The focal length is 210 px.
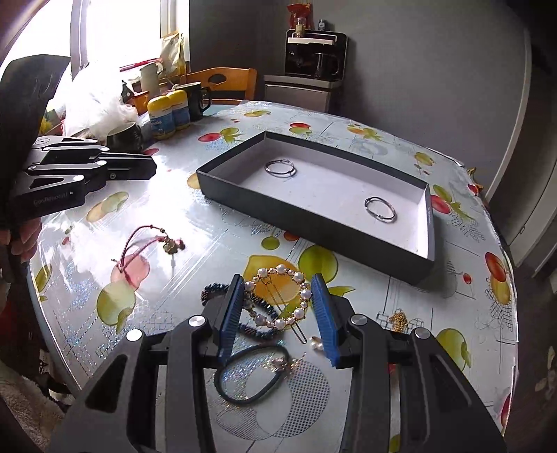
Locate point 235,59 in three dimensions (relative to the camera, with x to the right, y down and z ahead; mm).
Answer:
(-274, -1165, 1116)

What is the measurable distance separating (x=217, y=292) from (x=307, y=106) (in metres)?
1.134

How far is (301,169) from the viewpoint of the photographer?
33.3cm

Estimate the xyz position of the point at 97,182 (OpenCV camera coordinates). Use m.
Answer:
(-0.125, -0.032, 0.110)

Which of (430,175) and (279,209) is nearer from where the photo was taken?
(279,209)

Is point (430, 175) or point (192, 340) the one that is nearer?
point (192, 340)

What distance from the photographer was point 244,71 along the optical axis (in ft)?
2.214

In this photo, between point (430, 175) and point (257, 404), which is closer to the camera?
point (257, 404)

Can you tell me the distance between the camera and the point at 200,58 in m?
0.881

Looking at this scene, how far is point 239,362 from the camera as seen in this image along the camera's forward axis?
141mm

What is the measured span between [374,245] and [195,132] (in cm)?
47.8

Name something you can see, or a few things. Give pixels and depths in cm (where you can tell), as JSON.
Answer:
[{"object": "wooden chair", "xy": [223, 82], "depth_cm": 73.5}, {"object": "round pearl hair clip", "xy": [278, 300], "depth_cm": 18.2}, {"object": "pink cord bracelet", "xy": [146, 243]}, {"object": "gold chain", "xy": [396, 318]}, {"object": "dark box", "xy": [313, 205]}]

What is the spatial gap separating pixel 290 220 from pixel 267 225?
0.034m

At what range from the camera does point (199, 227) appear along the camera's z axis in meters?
0.243

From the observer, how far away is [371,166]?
0.299 metres

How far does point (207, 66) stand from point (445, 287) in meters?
1.427

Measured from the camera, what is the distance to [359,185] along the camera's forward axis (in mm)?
308

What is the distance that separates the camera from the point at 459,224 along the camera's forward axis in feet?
0.847
